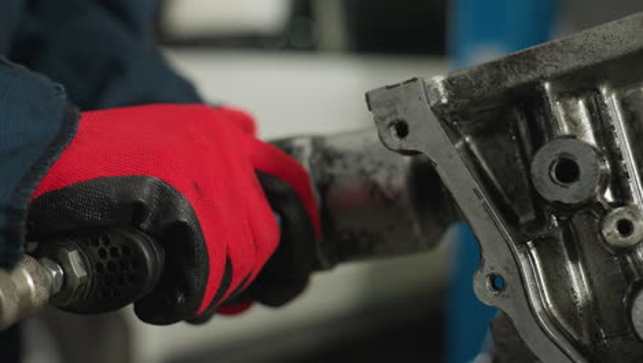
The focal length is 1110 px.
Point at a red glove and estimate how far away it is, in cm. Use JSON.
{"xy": [183, 201], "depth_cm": 56.9}
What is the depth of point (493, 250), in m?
0.57
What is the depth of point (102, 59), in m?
0.82
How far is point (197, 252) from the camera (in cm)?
56.7
